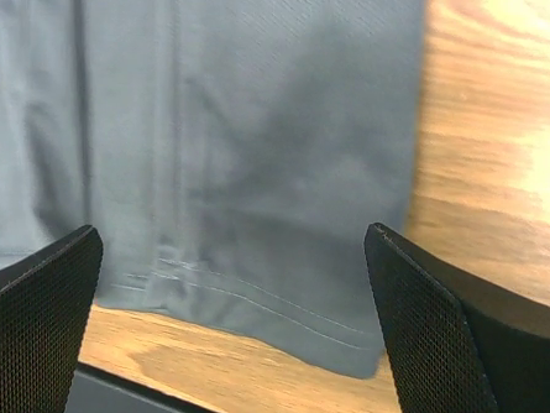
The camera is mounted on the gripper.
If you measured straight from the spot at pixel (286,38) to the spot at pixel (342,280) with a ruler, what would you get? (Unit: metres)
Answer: 0.091 metres
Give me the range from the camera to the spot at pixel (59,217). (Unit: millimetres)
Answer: 226 millimetres
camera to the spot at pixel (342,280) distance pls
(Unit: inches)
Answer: 7.3 inches
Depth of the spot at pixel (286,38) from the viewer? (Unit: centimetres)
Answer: 16.8 centimetres
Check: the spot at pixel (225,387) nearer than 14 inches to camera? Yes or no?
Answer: yes
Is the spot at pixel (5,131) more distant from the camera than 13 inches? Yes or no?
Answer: no
